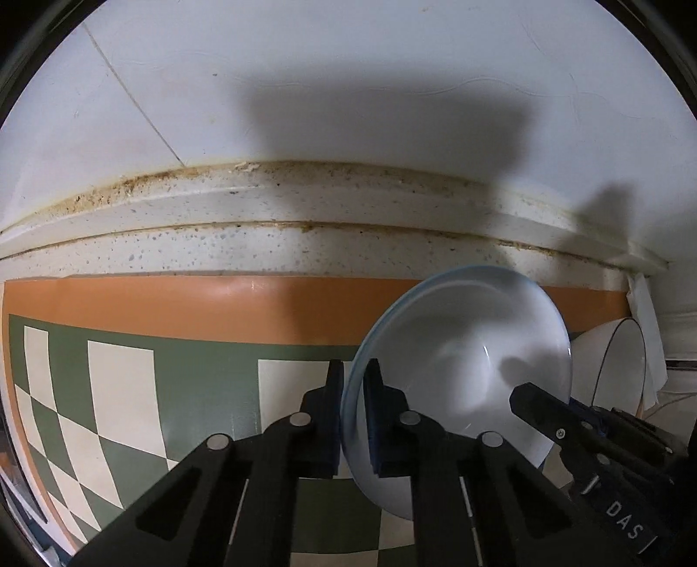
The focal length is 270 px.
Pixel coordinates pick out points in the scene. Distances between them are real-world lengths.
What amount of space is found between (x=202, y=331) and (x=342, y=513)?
16.6 cm

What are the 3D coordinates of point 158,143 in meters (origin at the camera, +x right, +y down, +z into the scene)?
(-0.131, -0.104, 0.124)

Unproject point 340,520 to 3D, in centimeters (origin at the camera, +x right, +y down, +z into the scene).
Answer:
(-0.9, 17.1, 15.1)

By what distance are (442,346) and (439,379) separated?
0.020 meters

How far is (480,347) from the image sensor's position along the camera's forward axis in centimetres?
14.6

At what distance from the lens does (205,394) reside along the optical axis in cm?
15.6

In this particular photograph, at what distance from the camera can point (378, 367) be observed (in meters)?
0.108

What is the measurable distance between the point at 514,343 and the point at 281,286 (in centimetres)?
14.7

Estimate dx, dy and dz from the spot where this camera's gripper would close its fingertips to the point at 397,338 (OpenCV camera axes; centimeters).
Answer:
(2.4, -1.2, 0.8)

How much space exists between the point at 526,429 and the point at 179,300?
237mm

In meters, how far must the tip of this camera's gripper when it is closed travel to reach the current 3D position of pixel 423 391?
0.048

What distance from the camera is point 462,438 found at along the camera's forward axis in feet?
0.228

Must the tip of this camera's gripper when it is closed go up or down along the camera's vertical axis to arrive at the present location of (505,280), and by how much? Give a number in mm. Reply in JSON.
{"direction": "up", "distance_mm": 43}

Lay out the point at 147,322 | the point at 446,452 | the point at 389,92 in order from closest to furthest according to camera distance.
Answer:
1. the point at 446,452
2. the point at 389,92
3. the point at 147,322

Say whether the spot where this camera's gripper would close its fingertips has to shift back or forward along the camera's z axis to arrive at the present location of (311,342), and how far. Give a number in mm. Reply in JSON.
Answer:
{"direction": "forward", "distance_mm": 34}

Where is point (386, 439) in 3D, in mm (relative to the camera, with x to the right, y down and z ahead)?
(11, 43, 72)

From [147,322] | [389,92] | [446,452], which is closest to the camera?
[446,452]

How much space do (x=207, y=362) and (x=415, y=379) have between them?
0.440 feet

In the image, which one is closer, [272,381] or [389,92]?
[389,92]

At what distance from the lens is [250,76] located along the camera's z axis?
0.091m

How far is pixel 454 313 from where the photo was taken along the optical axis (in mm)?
141

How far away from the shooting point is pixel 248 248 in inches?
6.48

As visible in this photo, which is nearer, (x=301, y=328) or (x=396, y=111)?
(x=396, y=111)

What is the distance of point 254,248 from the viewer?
0.165 m

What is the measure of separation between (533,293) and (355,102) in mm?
140

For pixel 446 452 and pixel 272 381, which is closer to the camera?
pixel 446 452

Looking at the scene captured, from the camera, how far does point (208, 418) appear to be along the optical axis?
0.507 ft
